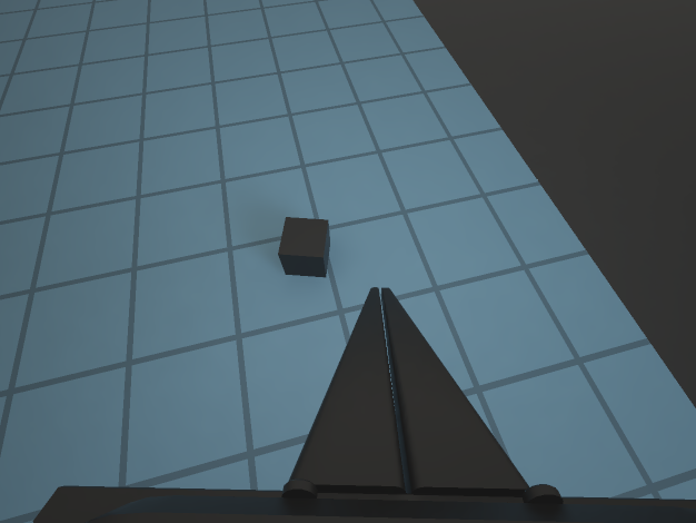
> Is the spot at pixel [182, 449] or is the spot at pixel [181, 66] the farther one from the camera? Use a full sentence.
Of the spot at pixel [182, 449] and the spot at pixel [181, 66], the camera is farther from the spot at pixel [181, 66].
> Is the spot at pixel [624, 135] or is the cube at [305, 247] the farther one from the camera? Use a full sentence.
Of the spot at pixel [624, 135] and the cube at [305, 247], the camera is farther from the spot at pixel [624, 135].
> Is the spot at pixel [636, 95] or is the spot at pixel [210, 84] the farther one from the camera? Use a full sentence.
Of the spot at pixel [636, 95] and the spot at pixel [210, 84], the camera is farther from the spot at pixel [636, 95].
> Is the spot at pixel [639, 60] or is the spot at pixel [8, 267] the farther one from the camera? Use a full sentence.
Of the spot at pixel [639, 60] and the spot at pixel [8, 267], the camera is farther from the spot at pixel [639, 60].
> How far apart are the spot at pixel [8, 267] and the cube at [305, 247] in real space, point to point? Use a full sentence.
The distance separating the spot at pixel [8, 267] and the cube at [305, 247] is roughly 180 millimetres.
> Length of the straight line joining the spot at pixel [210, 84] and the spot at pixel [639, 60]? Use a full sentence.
Going straight from the spot at pixel [210, 84] to the spot at pixel [639, 60] covers 2397 millimetres.
